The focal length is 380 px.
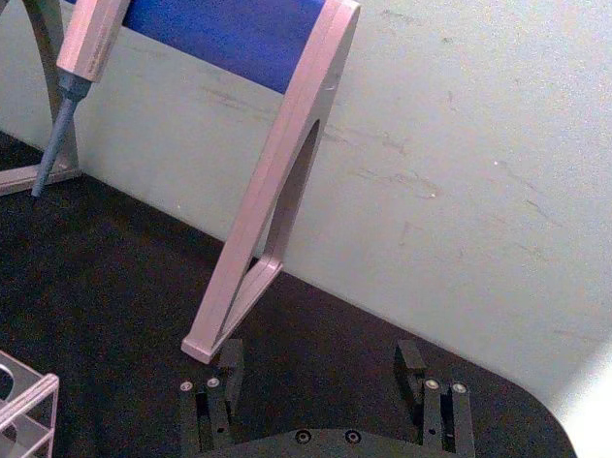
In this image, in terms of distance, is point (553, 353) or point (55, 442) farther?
point (553, 353)

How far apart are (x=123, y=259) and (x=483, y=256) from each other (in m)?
0.36

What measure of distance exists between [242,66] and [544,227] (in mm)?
311

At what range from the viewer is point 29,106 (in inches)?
19.18

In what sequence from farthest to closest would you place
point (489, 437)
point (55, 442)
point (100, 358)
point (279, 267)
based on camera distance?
point (279, 267)
point (489, 437)
point (100, 358)
point (55, 442)

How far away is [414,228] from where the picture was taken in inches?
15.74

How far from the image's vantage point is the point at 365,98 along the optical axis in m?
0.37

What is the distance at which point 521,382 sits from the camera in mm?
424

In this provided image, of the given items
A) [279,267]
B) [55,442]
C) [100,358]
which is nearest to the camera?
[55,442]

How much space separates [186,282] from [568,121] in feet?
1.24

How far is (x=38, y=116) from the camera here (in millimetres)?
490

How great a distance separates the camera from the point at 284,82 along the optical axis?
26.0 cm

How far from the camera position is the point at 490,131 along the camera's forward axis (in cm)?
35.0

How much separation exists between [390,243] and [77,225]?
12.93 inches

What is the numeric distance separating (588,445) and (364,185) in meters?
0.38

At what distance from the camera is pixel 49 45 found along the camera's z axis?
0.36 meters

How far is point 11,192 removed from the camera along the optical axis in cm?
39.3

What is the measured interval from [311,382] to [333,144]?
0.752 ft

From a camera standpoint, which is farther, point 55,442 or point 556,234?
point 556,234

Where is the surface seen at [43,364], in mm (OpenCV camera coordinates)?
(-175, 91, 250)

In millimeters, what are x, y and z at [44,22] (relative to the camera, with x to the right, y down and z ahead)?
(-242, -191, 349)

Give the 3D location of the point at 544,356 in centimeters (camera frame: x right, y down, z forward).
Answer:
(25.6, 13.7, 40.7)

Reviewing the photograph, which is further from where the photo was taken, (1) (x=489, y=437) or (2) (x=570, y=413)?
(2) (x=570, y=413)
